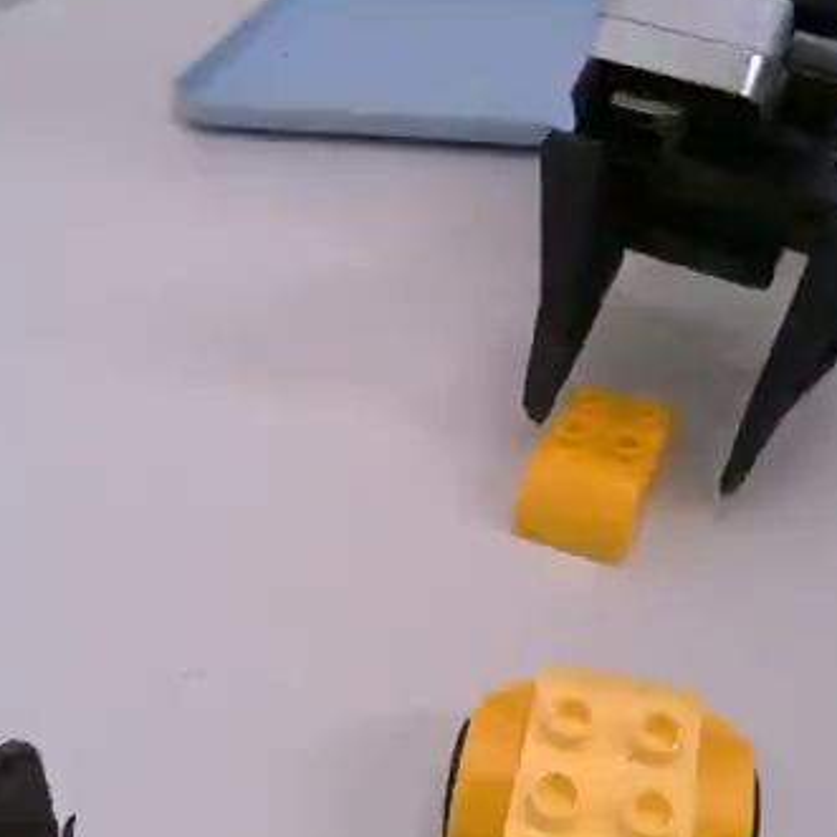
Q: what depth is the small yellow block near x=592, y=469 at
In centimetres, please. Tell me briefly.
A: Relative to the camera, the small yellow block near x=592, y=469 sits at a depth of 26.7cm.
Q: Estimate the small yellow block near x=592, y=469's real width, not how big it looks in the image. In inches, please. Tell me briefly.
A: The width across the small yellow block near x=592, y=469 works out to 1.3in.
